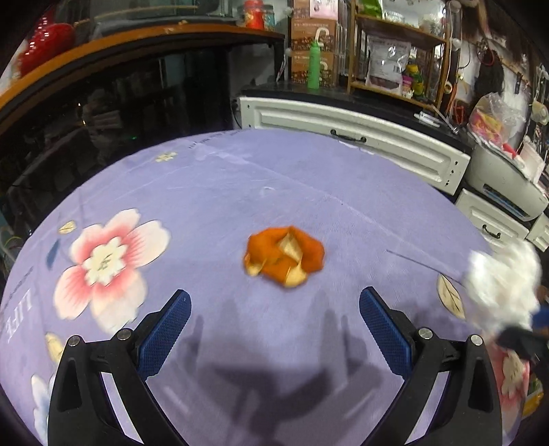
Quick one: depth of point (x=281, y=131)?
Approximately 0.359 m.
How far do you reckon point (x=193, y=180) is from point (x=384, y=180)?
I get 0.256 m.
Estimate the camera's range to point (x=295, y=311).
Looks like 0.140 m.
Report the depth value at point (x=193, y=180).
It's about 0.252 m away.
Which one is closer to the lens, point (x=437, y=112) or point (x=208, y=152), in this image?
Point (x=208, y=152) is nearer the lens.
